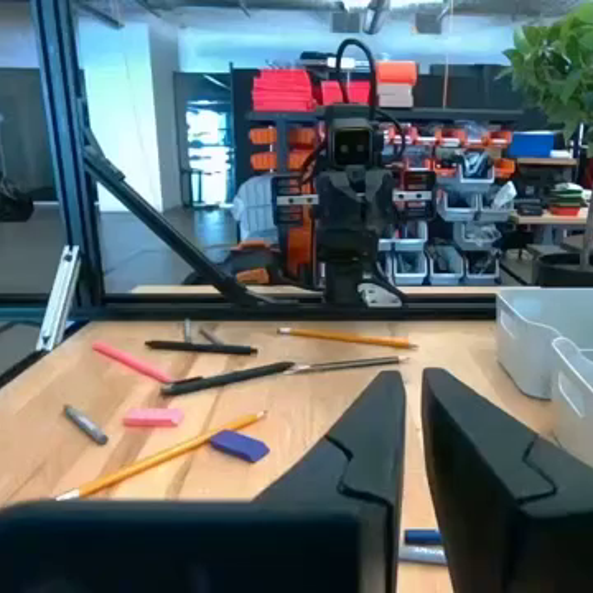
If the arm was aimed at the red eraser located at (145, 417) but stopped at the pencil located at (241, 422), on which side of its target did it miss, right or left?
right
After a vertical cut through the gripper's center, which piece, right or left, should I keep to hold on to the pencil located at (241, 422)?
left
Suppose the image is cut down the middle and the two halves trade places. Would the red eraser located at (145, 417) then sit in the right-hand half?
yes
